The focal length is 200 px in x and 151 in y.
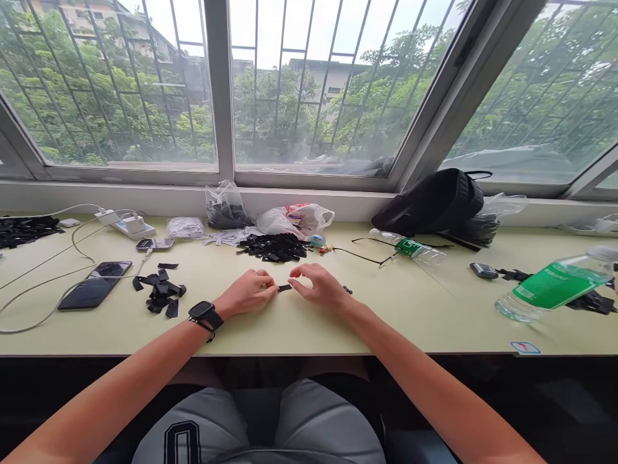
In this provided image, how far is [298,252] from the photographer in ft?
1.964

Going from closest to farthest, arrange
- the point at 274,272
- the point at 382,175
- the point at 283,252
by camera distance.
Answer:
1. the point at 274,272
2. the point at 283,252
3. the point at 382,175

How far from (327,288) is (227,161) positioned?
0.616 m

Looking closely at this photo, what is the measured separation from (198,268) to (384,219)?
0.632 meters

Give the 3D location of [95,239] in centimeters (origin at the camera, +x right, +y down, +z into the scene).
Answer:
(-64.6, 3.1, 49.7)

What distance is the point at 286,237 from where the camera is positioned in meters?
0.644

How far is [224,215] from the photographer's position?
0.590m

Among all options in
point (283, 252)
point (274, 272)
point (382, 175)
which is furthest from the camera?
point (382, 175)

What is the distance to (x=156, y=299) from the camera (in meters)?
0.354

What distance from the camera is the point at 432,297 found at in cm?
55.1

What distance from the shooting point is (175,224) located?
57.7 centimetres

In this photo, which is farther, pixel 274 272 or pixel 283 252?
pixel 283 252

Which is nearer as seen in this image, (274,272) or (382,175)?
(274,272)

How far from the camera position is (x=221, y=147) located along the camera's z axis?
2.028ft

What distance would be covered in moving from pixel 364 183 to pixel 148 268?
85.3cm

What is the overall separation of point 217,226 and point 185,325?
43.1 centimetres

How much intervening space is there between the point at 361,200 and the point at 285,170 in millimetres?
413

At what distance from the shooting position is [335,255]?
63.2cm

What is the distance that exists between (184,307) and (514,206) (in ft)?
3.265

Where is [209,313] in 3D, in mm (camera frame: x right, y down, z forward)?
(-167, 182, 317)

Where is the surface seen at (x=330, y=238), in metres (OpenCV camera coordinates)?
(0.067, 0.030, 0.725)

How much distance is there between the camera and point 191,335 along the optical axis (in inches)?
11.29
